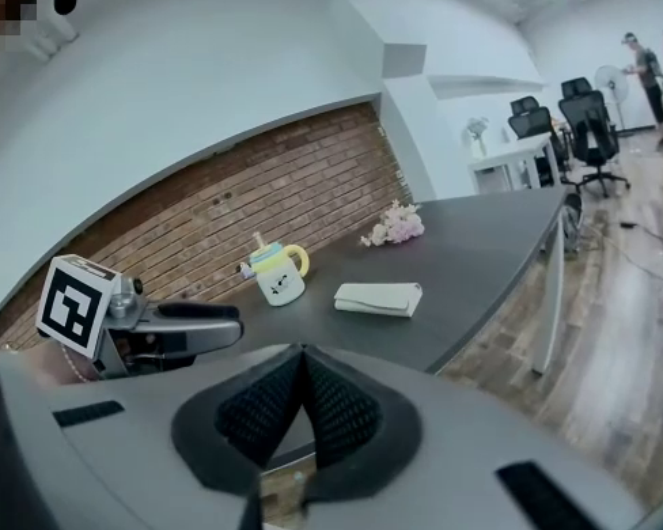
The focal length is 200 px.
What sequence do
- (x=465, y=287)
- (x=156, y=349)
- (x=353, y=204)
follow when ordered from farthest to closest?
(x=353, y=204)
(x=465, y=287)
(x=156, y=349)

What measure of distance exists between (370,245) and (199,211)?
84.2cm

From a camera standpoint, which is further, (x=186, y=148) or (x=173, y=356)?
(x=186, y=148)

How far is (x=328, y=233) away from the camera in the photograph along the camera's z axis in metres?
1.143

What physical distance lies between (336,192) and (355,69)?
778 mm

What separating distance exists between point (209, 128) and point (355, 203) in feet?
2.859

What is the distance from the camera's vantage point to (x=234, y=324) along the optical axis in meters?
0.182

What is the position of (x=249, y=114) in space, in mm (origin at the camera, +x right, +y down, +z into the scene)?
(-374, -714, 773)

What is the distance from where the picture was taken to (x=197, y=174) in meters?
0.842

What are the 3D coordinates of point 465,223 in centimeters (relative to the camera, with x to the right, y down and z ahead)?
(37.7, -10.9, 52.7)

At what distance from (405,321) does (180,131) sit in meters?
1.118

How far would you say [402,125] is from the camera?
104.6 cm

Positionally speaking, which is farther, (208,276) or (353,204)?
(353,204)

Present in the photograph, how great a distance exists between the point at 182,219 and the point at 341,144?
38.73 inches

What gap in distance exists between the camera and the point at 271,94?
0.790 meters

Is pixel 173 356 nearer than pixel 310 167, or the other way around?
pixel 173 356

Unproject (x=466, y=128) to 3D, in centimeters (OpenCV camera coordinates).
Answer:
(122.9, -115.5, 144.1)

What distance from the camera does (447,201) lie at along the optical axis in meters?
0.766

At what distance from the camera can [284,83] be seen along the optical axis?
803mm

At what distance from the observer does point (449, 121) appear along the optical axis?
1392mm

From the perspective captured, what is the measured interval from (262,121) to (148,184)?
2.096 ft

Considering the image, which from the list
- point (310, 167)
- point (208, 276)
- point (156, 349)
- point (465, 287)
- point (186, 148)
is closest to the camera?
point (156, 349)

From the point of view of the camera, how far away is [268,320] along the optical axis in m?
0.508
